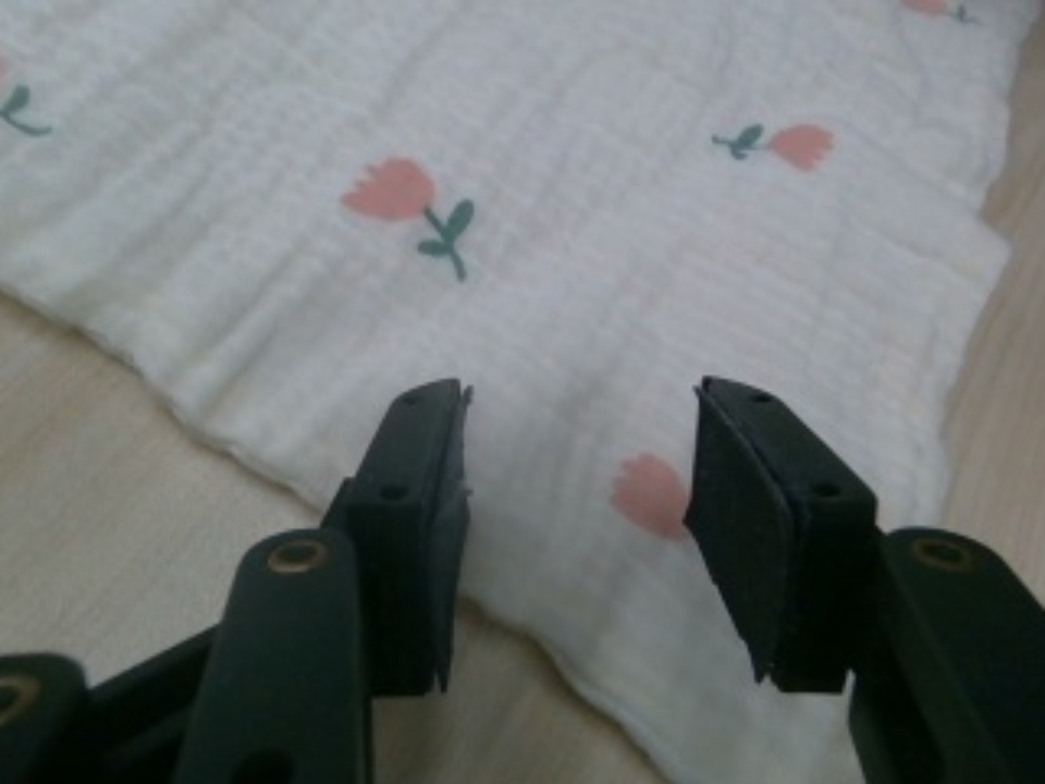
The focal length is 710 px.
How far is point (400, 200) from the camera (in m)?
0.14
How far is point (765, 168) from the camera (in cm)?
16.8
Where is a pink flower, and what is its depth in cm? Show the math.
Location: (648, 498)
Opposite edges: (643, 529), (669, 465)
Apparent size = √((669 − 643)² + (529 − 465)²) = 69 px
Physical size ≈ 1.3 cm
Depth = focal length × physical size / apparent size = 710 × 1.3 / 69 = 13.4 cm
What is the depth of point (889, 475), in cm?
13.9
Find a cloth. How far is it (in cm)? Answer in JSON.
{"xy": [576, 204], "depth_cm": 15.2}
